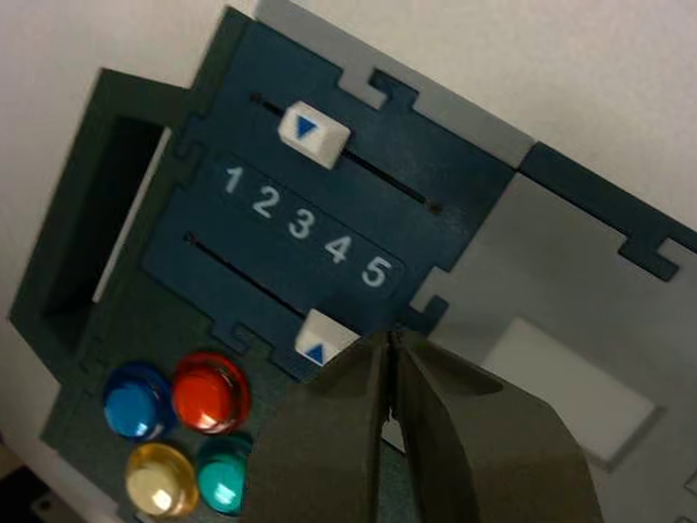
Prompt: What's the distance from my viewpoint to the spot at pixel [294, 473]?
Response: approximately 0.070 m

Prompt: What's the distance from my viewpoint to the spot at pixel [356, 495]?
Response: approximately 0.069 m

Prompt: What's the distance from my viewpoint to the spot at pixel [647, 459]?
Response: approximately 0.139 m

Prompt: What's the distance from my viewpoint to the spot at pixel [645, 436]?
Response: approximately 0.138 m

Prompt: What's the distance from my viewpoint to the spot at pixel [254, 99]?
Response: approximately 0.155 m

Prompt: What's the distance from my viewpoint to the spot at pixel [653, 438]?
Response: approximately 0.137 m

